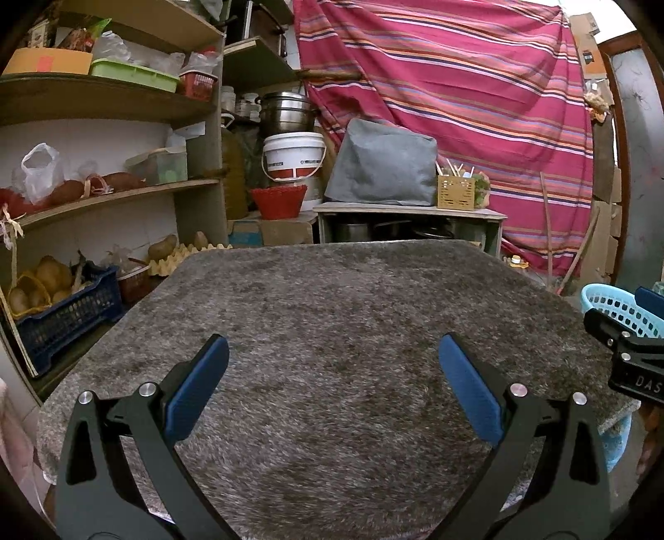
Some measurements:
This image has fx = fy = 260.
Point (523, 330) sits 25 cm from the camera.
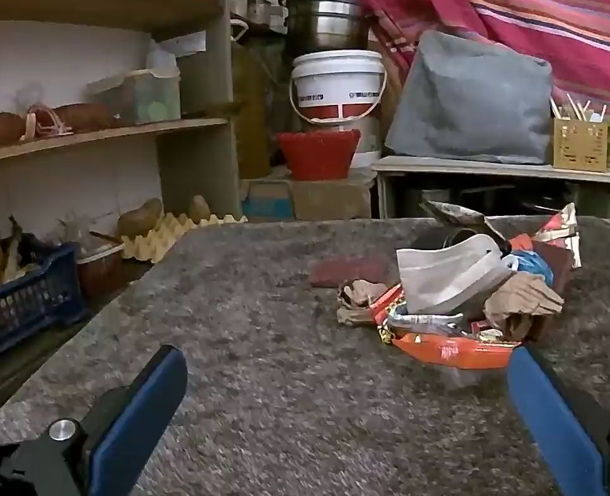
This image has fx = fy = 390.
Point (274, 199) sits 100 cm from the camera.
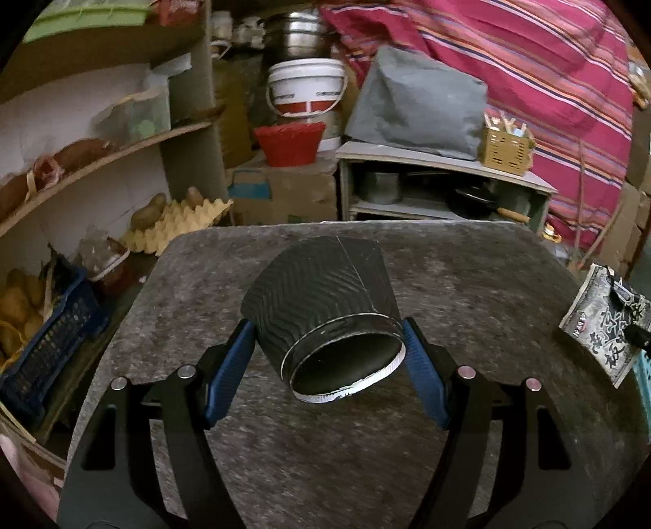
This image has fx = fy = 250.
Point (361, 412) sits 18 cm from the camera.
